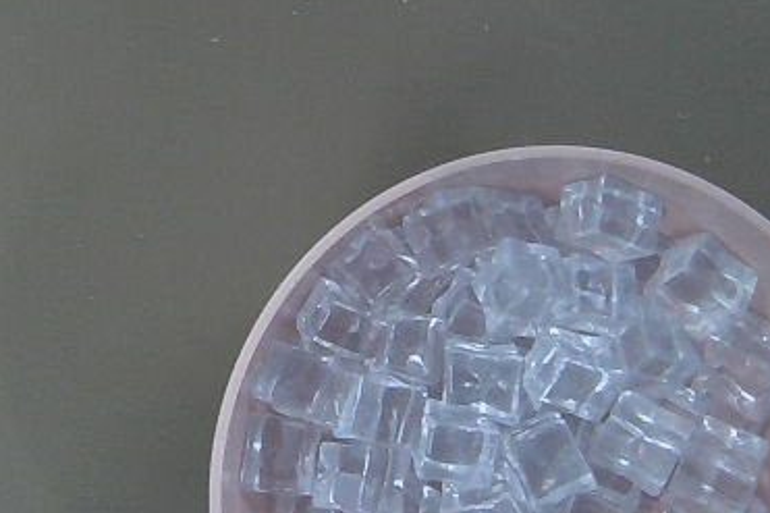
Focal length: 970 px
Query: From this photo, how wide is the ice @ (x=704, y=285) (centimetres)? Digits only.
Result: 3
